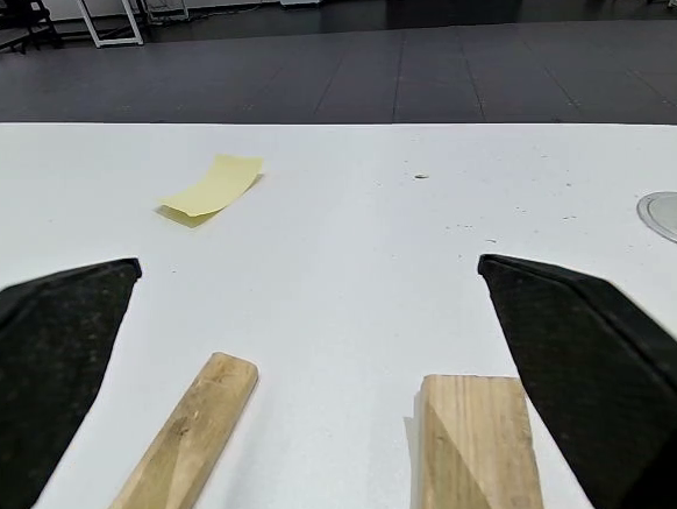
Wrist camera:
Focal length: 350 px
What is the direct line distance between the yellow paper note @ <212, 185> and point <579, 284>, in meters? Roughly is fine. The straight-line distance between the yellow paper note @ <212, 185> and point <579, 284> is 0.28 meters.
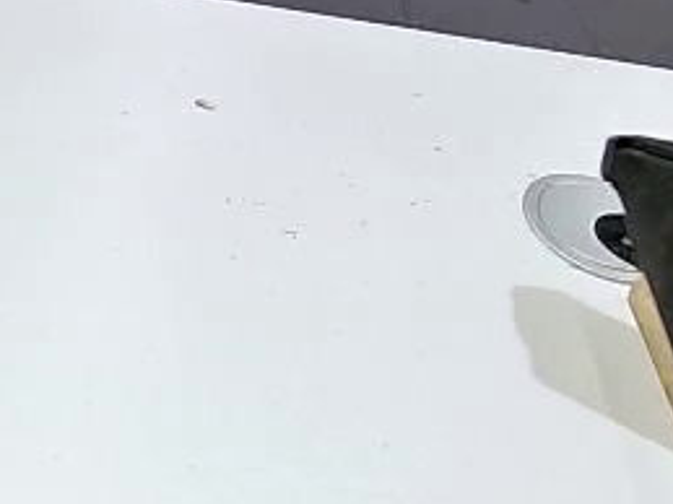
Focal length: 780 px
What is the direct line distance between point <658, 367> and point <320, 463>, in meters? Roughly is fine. The straight-line distance between point <658, 367> and point <320, 463> is 0.12 meters.
